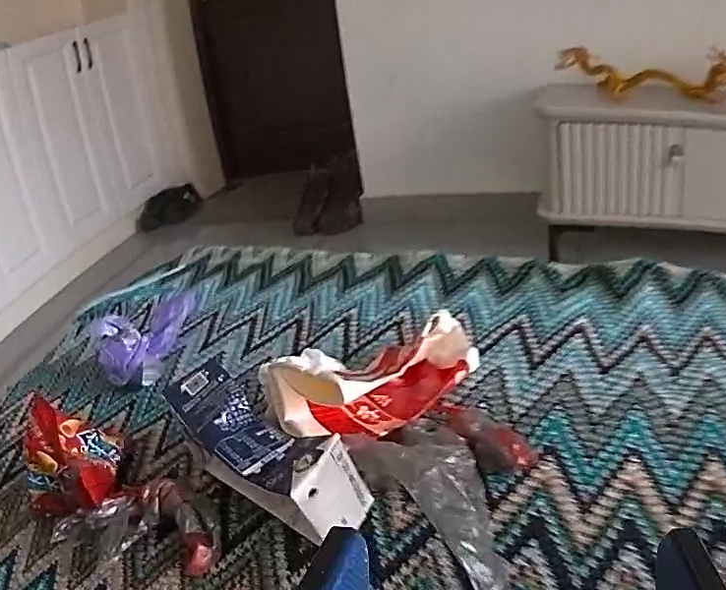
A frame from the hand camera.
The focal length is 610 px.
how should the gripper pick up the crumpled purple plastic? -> pinch a raised fold of it and lift gently so the rug doesn't get snagged.
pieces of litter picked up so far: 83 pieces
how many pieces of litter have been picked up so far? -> 83 pieces have been picked up so far.
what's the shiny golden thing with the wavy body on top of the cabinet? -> a dragon-like figurine
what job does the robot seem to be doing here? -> it looks like it's clearing litter off the rug.
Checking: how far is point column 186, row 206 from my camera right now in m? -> Roughly 2.55 meters.
